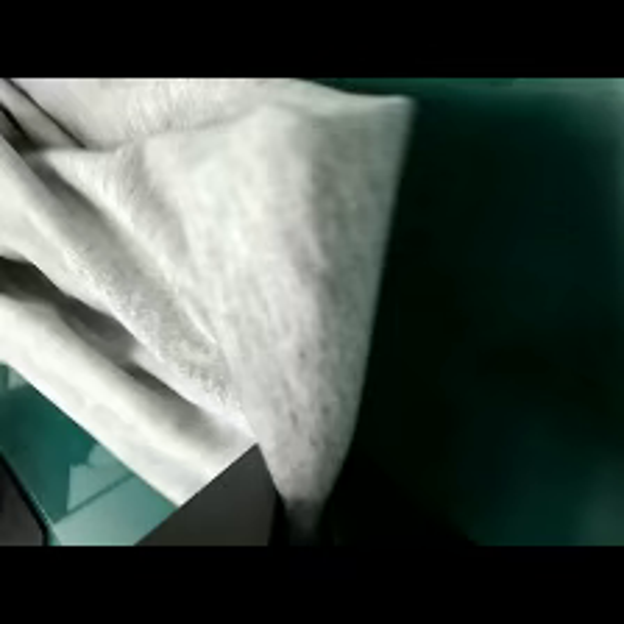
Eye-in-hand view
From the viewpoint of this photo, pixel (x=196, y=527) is 11 cm away.
